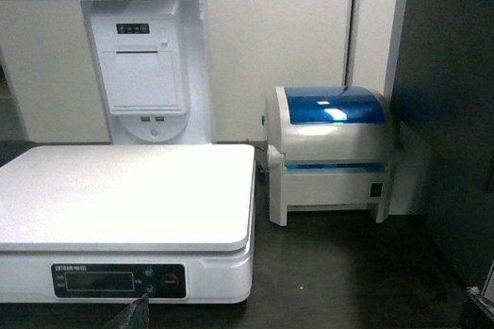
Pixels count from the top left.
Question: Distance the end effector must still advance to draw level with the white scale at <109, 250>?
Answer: Still 22 centimeters.

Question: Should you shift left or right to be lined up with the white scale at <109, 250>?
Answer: Going by the photo, left.

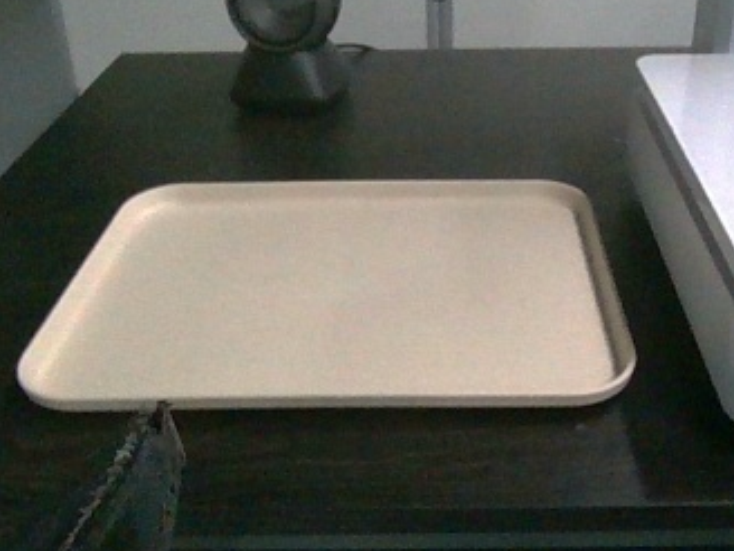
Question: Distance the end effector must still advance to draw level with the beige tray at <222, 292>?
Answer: Still 35 centimeters.

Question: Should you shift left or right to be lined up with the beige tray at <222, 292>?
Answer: Going by the photo, left.

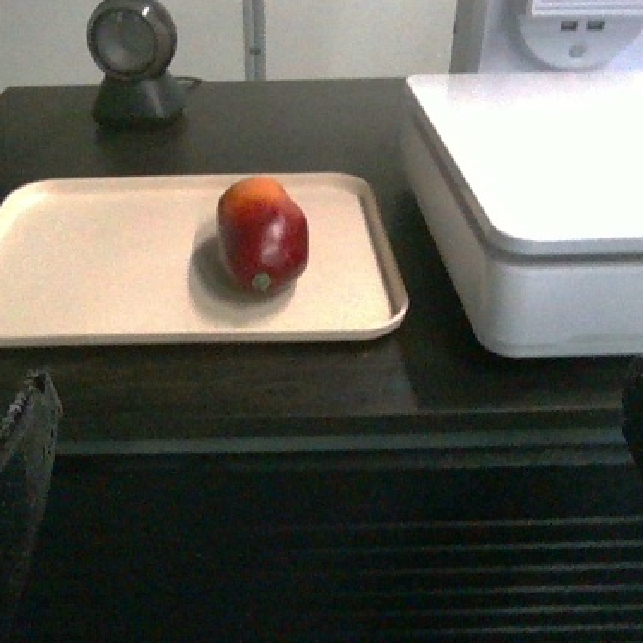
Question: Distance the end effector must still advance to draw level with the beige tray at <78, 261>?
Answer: Still 35 centimeters.

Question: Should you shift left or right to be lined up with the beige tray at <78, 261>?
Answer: Going by the photo, left.

